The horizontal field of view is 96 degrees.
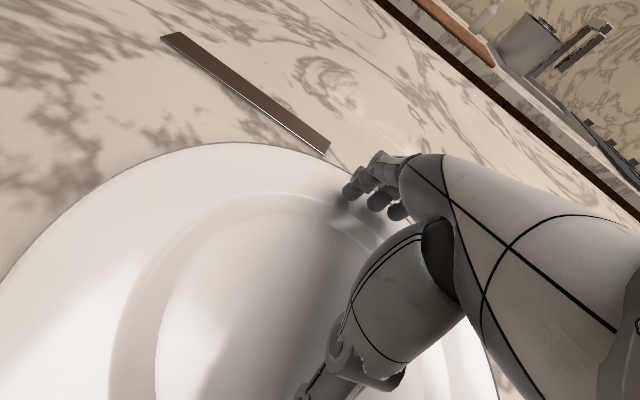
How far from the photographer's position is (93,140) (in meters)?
0.174

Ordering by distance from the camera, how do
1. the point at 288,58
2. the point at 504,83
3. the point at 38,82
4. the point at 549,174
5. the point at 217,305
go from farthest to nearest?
1. the point at 504,83
2. the point at 549,174
3. the point at 288,58
4. the point at 38,82
5. the point at 217,305

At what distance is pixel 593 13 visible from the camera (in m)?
1.549

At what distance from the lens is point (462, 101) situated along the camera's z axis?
2.330ft

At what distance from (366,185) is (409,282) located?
12.5 cm

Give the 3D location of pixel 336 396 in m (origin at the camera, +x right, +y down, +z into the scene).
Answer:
(0.006, 0.073, 0.107)

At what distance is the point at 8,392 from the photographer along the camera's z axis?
9.4 centimetres

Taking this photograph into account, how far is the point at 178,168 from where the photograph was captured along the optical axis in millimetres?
175

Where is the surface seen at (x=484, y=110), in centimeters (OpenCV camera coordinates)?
(44.3, -24.1, 78.0)

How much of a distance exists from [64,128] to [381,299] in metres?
0.200

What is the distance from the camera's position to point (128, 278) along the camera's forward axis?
0.130 m

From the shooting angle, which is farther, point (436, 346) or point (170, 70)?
point (170, 70)

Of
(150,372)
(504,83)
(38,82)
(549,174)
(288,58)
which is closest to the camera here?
(150,372)

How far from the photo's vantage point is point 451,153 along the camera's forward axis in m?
0.468

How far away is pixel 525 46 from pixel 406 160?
174.3cm

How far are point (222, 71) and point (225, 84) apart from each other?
0.018 meters

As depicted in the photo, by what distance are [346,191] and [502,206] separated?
0.153 meters

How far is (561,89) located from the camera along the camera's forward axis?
1.794 m

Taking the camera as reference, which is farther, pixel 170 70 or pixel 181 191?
pixel 170 70

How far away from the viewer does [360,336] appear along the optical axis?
0.094m

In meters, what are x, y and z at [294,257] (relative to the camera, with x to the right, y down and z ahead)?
(-0.017, 0.038, 0.193)

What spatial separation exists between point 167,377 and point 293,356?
61 mm
